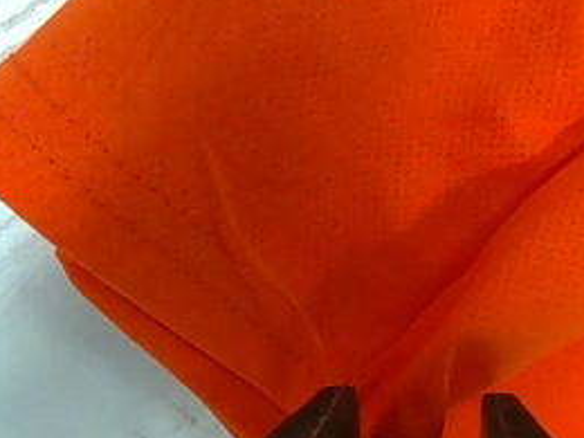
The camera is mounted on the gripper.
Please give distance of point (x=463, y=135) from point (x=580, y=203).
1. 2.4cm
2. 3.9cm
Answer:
1. 2.4cm
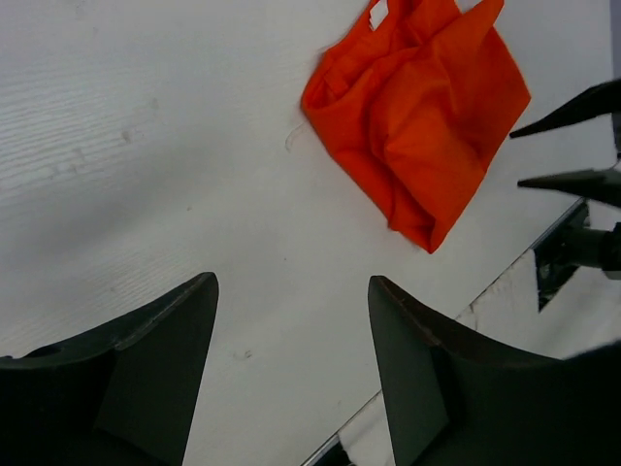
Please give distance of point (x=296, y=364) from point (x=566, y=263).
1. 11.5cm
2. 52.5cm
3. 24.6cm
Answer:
2. 52.5cm
